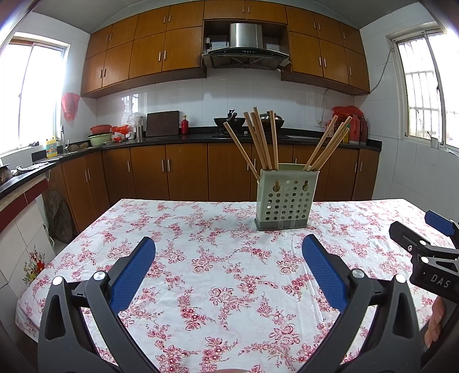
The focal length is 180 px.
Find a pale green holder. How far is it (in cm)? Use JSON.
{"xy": [287, 197], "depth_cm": 36.9}
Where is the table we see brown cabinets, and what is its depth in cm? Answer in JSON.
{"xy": [183, 172], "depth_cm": 154.9}
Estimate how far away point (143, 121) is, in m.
1.897
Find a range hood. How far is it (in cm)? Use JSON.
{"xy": [245, 50], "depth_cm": 129.6}
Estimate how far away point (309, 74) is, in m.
1.437
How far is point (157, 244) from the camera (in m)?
0.329
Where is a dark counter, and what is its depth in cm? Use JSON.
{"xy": [171, 139], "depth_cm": 154.1}
